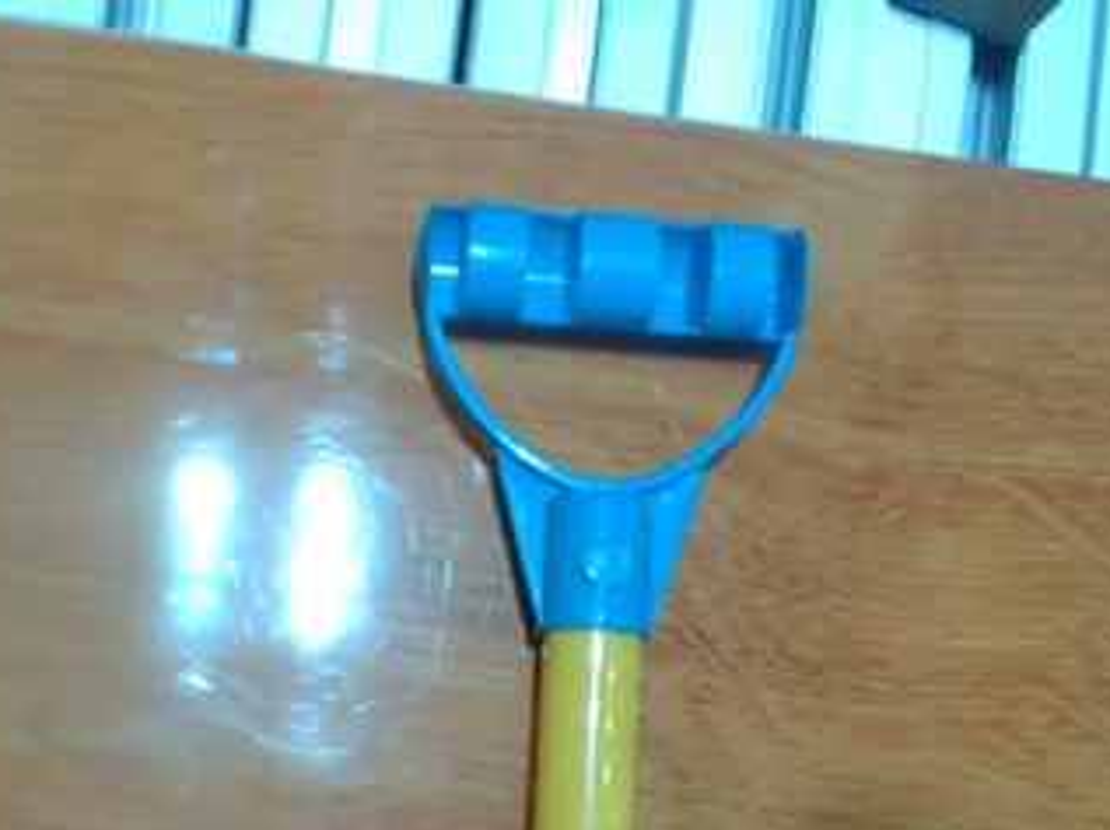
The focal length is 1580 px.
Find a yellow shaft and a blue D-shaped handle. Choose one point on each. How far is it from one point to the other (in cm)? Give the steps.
Yellow shaft: pixel (586, 723), depth: about 30.5 cm
Blue D-shaped handle: pixel (547, 274), depth: about 31.4 cm
Offset across the image: about 8.9 cm
Depth offset = 31.4 - 30.5 = 0.9 cm
Distance = sqrt(offset across the image^2 + depth offset^2) = sqrt(8.9^2 + 0.9^2) = 8.9 cm
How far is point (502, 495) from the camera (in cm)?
32.3
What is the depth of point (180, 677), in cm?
31.9
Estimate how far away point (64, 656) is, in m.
0.318
